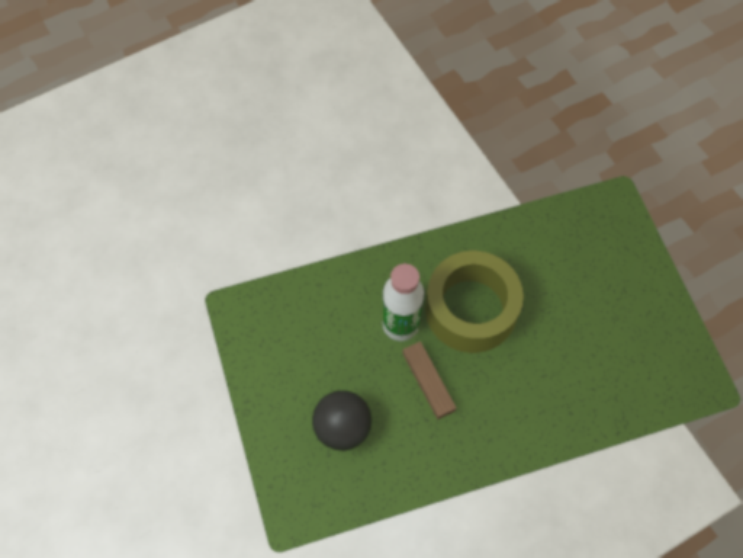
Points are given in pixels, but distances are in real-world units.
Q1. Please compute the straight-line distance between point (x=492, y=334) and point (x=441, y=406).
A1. 9.9 centimetres

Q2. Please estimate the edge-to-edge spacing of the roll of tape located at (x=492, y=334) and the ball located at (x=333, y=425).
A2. 12.3 centimetres

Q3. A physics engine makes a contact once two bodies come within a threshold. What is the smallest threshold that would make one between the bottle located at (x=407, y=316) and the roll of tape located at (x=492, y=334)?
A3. 0.9 centimetres

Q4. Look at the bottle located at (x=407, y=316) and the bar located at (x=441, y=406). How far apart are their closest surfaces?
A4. 1.3 centimetres

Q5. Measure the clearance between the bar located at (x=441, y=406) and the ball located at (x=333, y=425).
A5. 7.0 centimetres

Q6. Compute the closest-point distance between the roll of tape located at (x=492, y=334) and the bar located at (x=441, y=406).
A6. 2.3 centimetres

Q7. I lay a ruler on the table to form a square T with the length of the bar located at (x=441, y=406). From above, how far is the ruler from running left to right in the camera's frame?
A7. 26 deg

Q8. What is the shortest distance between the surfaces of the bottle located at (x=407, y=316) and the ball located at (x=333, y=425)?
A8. 9.1 centimetres

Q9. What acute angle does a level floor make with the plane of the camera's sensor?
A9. 25 deg

